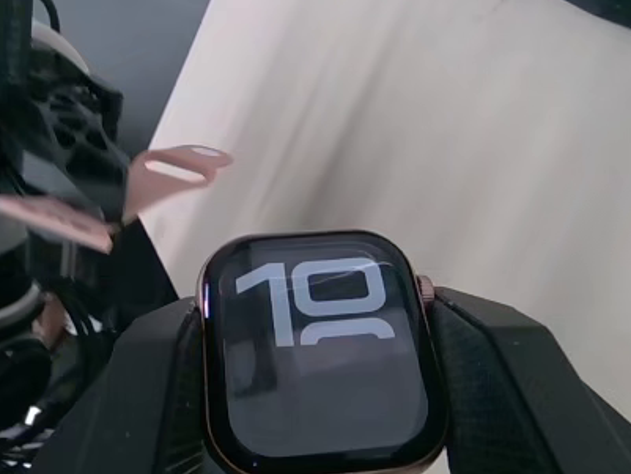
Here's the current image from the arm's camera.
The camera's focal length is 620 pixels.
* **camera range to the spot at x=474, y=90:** 25.2 centimeters.
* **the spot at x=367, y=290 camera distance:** 9.9 centimeters.
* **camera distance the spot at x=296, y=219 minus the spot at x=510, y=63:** 10.0 centimeters.
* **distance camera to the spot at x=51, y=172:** 16.4 centimeters.
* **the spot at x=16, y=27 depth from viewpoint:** 16.9 centimeters.
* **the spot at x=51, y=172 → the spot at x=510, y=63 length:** 16.9 centimeters.
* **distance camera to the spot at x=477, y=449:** 7.9 centimeters.
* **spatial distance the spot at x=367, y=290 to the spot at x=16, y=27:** 13.5 centimeters.
